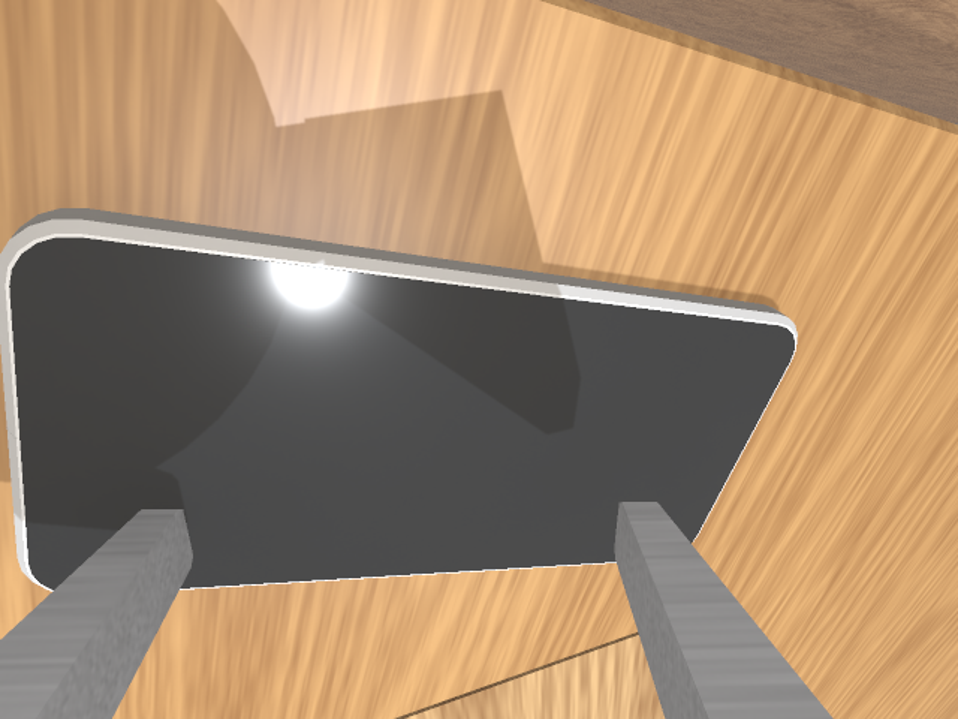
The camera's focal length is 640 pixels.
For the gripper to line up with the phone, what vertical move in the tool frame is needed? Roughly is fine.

Should be 2 centimetres up.

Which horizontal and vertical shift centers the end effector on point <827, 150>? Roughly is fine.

The move is 8 centimetres to the right and 6 centimetres up.

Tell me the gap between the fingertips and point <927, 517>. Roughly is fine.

Roughly 20 centimetres.

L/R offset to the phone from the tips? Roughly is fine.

Roughly 1 centimetre to the left for the phone.

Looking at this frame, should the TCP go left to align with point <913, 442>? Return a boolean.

False

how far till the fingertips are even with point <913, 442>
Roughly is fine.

Point <913, 442> is 7 centimetres ahead.

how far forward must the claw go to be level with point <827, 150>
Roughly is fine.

About 4 centimetres.

